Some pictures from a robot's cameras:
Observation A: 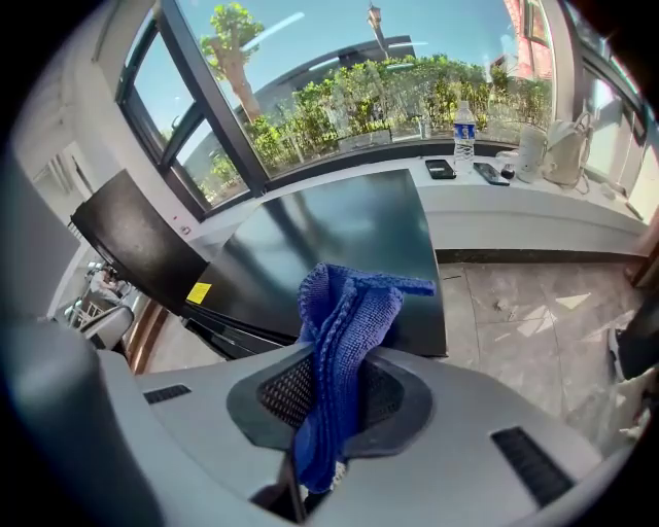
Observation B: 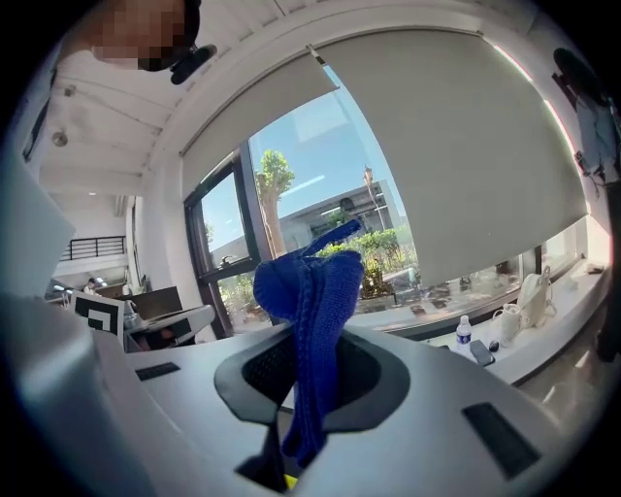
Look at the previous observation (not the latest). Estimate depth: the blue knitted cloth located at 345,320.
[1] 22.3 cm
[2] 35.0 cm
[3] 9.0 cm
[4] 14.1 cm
3
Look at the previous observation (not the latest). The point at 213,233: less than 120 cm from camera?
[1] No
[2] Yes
2
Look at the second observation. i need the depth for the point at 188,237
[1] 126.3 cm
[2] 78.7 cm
1
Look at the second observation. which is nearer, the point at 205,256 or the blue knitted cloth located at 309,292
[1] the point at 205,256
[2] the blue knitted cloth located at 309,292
2
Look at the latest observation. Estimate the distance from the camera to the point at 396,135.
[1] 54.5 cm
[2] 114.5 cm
1
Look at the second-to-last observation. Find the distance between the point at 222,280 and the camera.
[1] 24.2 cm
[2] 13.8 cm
1
